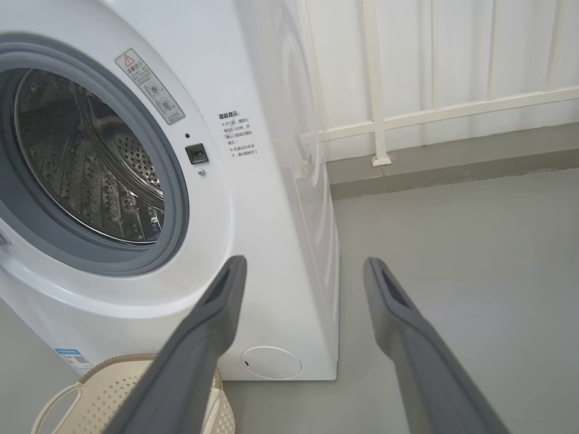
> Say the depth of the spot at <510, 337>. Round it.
about 50 centimeters
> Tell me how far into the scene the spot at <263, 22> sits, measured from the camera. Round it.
about 31 centimeters
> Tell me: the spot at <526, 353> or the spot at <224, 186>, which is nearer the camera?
the spot at <224, 186>
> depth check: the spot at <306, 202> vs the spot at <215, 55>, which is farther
the spot at <306, 202>
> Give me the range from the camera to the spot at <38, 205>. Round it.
about 46 centimeters
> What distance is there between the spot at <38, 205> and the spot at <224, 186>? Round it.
about 34 centimeters
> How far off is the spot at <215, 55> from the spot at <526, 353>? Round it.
about 63 centimeters
